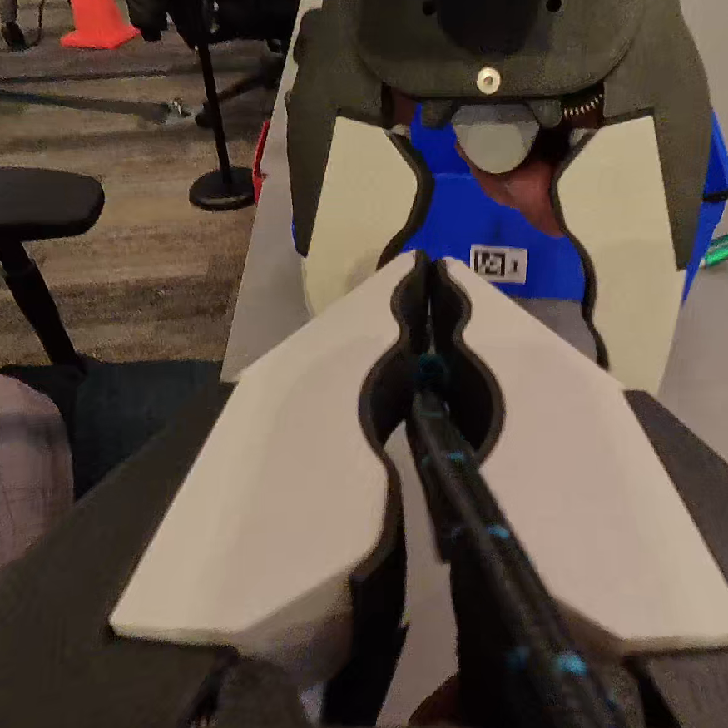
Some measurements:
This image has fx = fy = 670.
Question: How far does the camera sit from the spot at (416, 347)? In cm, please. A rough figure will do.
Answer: approx. 13 cm

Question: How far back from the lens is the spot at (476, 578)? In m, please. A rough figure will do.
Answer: approx. 0.07 m

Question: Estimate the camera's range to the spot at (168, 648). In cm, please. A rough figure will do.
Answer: approx. 7 cm

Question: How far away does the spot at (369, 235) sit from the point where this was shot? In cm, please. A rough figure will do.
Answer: approx. 18 cm

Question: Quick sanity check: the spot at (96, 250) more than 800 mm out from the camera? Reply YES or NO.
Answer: YES

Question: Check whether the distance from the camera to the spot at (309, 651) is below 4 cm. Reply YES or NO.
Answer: NO

